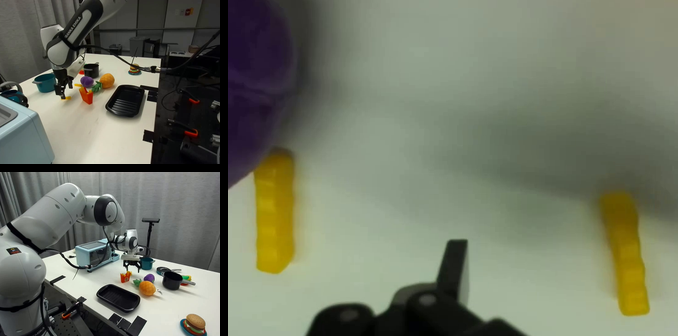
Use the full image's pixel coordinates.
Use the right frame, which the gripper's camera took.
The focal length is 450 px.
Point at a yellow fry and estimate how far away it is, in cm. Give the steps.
Location: (626, 254)
Endpoints: (614, 191), (638, 315)
Span in the image = sqrt((638 - 614)^2 + (315 - 191)^2) = 126 px
Physical span ≈ 5.2 cm
Distance = focal length * physical span / span in the image = 450 * 5.2 / 126 = 18.6 cm
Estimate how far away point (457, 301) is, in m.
0.119
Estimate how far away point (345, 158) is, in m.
0.178
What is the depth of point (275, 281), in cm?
20.4
